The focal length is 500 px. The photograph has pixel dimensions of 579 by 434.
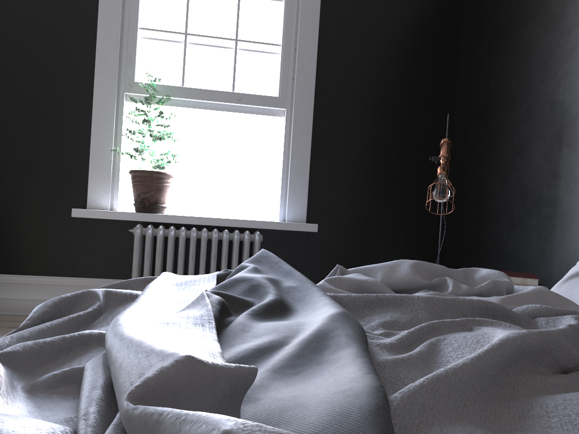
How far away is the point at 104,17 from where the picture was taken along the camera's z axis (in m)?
4.10

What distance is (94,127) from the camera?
4114mm

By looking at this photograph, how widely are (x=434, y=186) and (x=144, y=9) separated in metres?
3.01

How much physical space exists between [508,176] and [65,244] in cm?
363

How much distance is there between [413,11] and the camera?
15.3 ft

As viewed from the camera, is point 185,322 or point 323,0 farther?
point 323,0

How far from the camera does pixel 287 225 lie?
4230 mm

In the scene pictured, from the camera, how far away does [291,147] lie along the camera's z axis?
4.38 metres

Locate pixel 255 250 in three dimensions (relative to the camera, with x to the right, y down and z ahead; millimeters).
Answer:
(-281, 189, 4111)

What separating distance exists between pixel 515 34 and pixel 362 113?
138 centimetres

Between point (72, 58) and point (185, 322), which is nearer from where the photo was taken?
point (185, 322)

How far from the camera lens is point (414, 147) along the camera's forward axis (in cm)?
470

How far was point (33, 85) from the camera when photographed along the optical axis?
416 cm

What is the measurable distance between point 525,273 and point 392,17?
2856mm

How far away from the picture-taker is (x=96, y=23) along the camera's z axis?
4.23m

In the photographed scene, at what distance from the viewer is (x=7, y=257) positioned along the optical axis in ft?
13.7

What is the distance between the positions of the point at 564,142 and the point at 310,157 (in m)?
2.05

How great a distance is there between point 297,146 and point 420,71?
4.66 feet

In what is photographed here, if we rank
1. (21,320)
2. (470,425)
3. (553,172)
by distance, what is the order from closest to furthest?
(470,425)
(553,172)
(21,320)

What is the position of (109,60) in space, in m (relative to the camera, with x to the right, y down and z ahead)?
(-1.48, -1.37, 4.12)

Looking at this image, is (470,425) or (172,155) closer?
(470,425)

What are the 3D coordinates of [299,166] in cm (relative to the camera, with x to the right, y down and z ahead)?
(9, -53, 439)

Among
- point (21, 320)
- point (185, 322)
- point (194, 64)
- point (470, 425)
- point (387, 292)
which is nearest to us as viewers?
point (470, 425)
